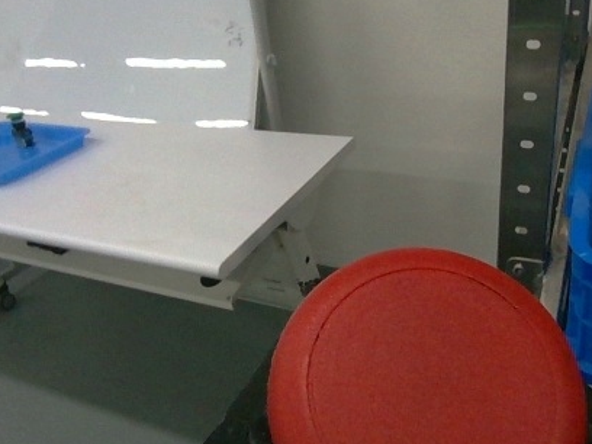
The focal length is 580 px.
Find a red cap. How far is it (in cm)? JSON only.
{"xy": [427, 386], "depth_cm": 6.8}
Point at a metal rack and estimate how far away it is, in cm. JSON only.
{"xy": [540, 47], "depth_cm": 54.0}
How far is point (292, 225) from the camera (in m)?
1.090
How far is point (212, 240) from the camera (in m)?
0.884
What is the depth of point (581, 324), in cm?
49.2
